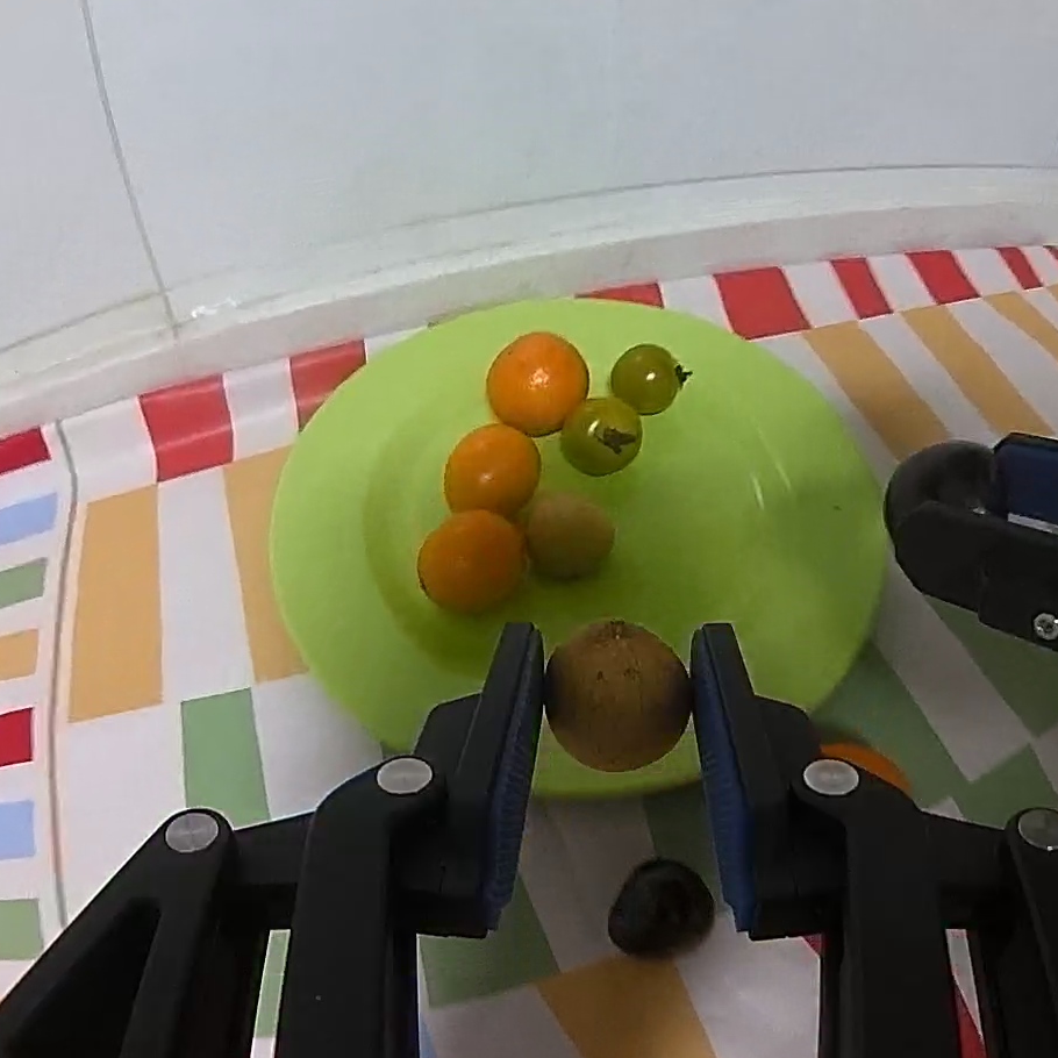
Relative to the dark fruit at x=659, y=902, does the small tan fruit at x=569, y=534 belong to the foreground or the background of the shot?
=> the background
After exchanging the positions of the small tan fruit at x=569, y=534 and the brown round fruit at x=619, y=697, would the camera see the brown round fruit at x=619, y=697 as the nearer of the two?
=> no
